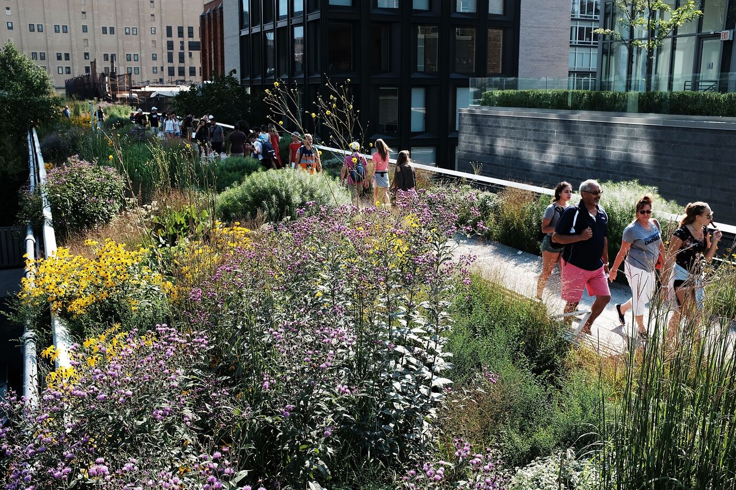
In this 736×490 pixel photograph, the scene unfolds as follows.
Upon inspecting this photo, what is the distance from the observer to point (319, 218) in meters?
6.86

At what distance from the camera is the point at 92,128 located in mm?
20312

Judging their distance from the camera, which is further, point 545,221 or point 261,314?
point 545,221

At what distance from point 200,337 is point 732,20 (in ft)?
98.8

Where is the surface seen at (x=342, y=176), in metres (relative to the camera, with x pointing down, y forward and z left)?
(-1.32, 12.95, 0.49)

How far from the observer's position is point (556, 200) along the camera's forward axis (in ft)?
26.9

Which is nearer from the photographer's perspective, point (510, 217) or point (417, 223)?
point (417, 223)

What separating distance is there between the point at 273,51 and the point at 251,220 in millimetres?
30611

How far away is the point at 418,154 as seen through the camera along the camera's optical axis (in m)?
36.3

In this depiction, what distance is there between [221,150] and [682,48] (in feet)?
70.7

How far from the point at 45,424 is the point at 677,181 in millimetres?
20228

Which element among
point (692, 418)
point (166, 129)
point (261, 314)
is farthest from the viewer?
point (166, 129)

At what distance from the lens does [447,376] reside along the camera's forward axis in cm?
523

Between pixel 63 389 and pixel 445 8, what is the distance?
34603 mm

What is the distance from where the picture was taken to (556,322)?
6406 millimetres

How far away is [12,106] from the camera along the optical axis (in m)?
25.1

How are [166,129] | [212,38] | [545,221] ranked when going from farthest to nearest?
[212,38] → [166,129] → [545,221]

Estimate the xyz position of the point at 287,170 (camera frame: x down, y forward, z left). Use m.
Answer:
(-1.36, 12.16, 1.46)

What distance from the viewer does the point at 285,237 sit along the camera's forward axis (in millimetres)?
6707

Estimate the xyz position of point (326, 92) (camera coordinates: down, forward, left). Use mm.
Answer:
(-7462, 32750, 2046)

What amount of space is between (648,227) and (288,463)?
195 inches

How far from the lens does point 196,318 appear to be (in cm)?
557

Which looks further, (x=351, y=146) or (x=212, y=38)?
(x=212, y=38)
